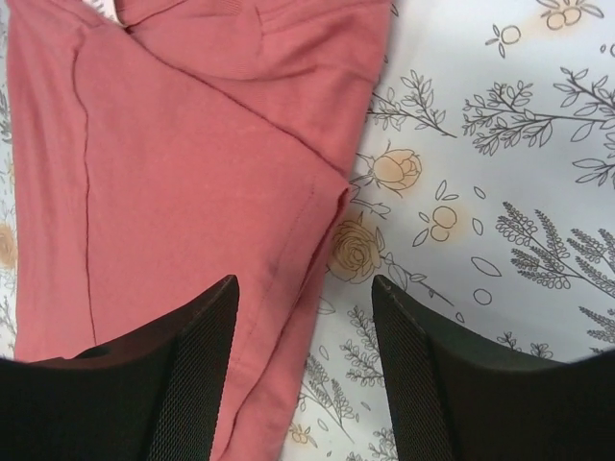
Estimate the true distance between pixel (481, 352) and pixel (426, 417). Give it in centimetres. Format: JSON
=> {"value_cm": 1.9}
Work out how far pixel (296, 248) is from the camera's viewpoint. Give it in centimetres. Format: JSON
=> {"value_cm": 16.3}
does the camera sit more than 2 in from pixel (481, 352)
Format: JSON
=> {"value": true}
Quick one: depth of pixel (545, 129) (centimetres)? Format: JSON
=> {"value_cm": 12.2}
